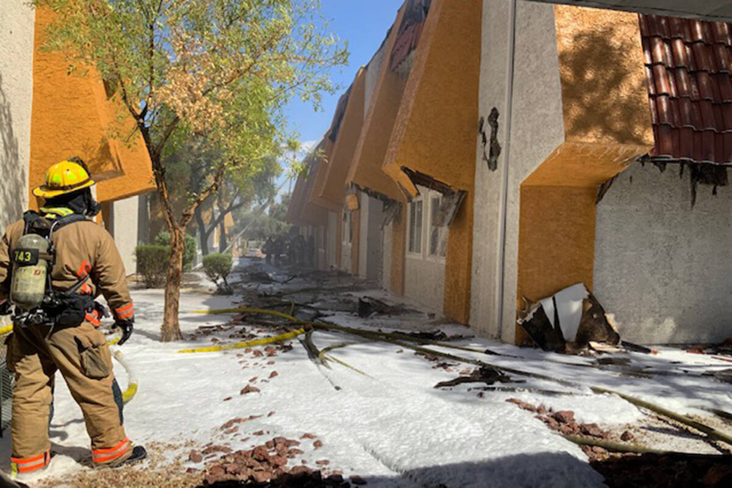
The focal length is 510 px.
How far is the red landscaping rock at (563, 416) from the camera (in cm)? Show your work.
Edge pixels: (552, 416), (574, 417)
Actual size ≈ 18.2 cm
Size in the image = √((574 − 552)² + (417 − 416)²) = 22 px
Depth = focal length × actual size / size in the image = 510 × 18.2 / 22 = 421.9 cm
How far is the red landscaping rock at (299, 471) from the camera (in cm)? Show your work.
Edge pixels: (290, 471), (311, 470)
Actual size ≈ 13.2 cm
Size in the image = √((311 − 290)² + (471 − 470)²) = 21 px
Depth = focal length × actual size / size in the image = 510 × 13.2 / 21 = 320.6 cm
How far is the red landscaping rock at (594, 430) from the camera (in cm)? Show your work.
Edge pixels: (580, 427), (606, 433)
Actual size ≈ 20.2 cm
Size in the image = √((606 − 580)² + (433 − 427)²) = 27 px
Depth = focal length × actual size / size in the image = 510 × 20.2 / 27 = 381.6 cm
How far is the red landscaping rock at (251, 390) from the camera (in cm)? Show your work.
Edge pixels: (239, 393), (260, 389)
Actual size ≈ 20.9 cm
Size in the image = √((260 − 239)² + (393 − 389)²) = 21 px
Depth = focal length × actual size / size in the image = 510 × 20.9 / 21 = 507.6 cm
